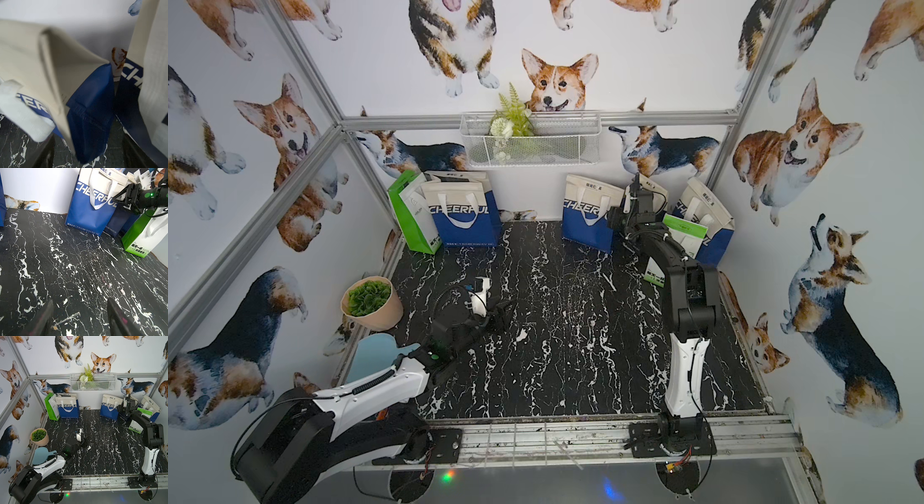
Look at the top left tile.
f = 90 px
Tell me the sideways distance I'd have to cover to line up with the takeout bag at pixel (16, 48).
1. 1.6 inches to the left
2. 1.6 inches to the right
1
